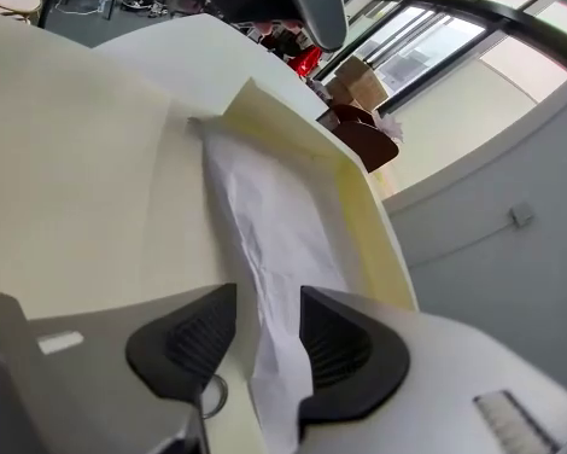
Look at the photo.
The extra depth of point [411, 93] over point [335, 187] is 88.8 centimetres.
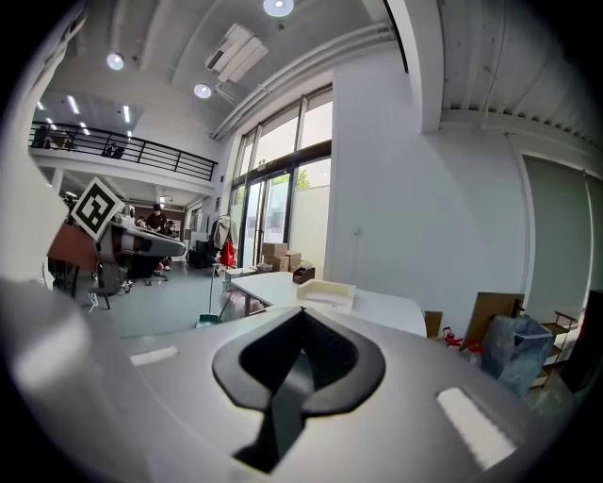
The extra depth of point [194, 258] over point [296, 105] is 75.8 centimetres.
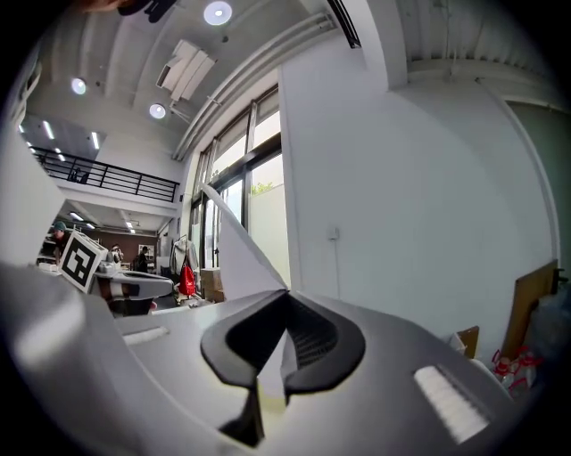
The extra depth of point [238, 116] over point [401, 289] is 230.7 centimetres.
